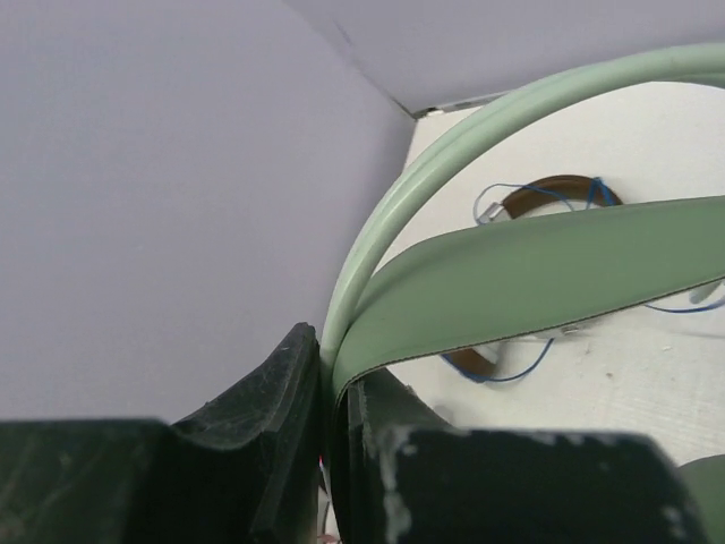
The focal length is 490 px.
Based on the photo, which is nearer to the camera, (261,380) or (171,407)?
(261,380)

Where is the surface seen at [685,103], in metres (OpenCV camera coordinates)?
(0.292, -0.152, 0.447)

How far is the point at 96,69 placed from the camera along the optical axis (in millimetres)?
437

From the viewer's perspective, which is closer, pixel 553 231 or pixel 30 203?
pixel 553 231

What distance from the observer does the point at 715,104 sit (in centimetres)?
42.9

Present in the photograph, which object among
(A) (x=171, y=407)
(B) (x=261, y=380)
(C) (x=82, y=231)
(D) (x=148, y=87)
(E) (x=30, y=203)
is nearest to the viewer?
(B) (x=261, y=380)

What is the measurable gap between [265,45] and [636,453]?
59.8 cm

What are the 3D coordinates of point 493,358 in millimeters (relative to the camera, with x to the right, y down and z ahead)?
(123, 82, 463)

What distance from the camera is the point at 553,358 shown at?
0.447 m

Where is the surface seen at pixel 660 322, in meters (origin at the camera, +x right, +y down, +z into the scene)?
(0.240, 0.041, 0.398)

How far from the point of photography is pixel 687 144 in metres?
0.433

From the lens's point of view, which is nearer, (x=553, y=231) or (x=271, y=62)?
(x=553, y=231)

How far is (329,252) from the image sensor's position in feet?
2.113

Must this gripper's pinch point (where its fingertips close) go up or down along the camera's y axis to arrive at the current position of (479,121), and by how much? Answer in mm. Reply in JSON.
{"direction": "up", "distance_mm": 51}

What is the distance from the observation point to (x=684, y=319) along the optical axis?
0.387m

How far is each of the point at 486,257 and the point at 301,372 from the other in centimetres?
5.1

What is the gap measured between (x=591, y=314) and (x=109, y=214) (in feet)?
1.501

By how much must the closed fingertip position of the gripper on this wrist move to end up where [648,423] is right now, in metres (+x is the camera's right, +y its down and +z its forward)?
(0.229, 0.098, 0.230)

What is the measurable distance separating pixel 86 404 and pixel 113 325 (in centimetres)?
7.7

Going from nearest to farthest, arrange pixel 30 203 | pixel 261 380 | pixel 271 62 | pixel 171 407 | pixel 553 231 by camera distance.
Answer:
1. pixel 261 380
2. pixel 553 231
3. pixel 30 203
4. pixel 171 407
5. pixel 271 62

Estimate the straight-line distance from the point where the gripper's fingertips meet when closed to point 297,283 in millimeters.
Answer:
470

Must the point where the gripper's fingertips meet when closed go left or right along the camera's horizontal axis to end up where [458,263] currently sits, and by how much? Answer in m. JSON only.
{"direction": "right", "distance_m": 0.032}

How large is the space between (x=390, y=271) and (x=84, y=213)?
418 mm

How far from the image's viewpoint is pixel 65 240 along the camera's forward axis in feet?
1.415

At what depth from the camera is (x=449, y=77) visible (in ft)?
2.016

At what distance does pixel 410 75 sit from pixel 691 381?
0.465 m

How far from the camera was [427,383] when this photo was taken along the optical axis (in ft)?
1.732
